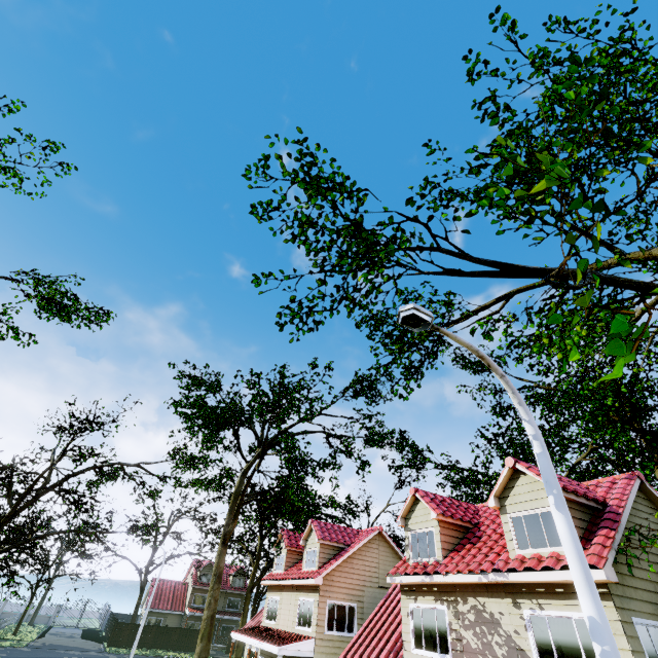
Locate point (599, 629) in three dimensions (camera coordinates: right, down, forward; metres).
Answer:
(2.85, 3.16, 3.46)

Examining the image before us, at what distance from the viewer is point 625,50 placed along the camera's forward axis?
28.4 feet

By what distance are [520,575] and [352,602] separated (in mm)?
13426

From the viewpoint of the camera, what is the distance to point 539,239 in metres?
5.46

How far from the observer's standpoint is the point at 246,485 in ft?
104

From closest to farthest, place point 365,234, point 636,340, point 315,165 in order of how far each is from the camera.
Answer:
point 636,340 < point 365,234 < point 315,165

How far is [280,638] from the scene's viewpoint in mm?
17688

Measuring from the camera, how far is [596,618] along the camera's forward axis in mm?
3516

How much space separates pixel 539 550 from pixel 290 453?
18.3m

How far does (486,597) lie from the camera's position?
10508mm

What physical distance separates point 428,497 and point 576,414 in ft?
41.3

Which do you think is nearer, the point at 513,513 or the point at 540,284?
the point at 513,513

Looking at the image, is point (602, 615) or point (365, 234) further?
point (365, 234)

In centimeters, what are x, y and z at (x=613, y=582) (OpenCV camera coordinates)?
(696, 620, 805)

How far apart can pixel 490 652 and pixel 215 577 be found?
88.8ft

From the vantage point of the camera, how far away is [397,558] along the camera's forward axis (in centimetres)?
2161

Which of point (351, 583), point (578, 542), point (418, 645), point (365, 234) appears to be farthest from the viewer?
point (351, 583)

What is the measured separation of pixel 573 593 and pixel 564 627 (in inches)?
34.1

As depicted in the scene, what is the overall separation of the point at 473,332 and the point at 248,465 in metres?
33.1

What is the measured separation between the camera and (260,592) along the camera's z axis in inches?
1725

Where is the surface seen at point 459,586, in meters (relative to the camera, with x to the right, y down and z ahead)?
(4.52, 8.96, 11.45)

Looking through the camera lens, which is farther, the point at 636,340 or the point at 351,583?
the point at 351,583

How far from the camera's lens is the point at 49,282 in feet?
74.4
